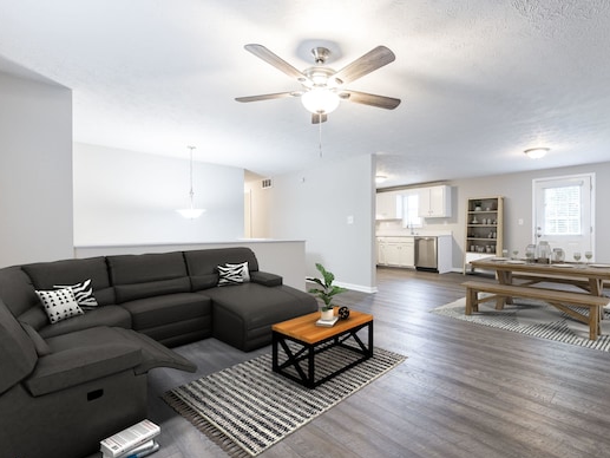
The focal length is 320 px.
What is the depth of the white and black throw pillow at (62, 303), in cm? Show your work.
Endpoints: (37, 290), (54, 323)
True size ≈ 30.9 cm
Size in pixels = √((54 - 37)² + (323 - 290)²) = 37 px
Distance from the camera = focal length × true size / size in pixels = 320 × 30.9 / 37 = 267.2 cm
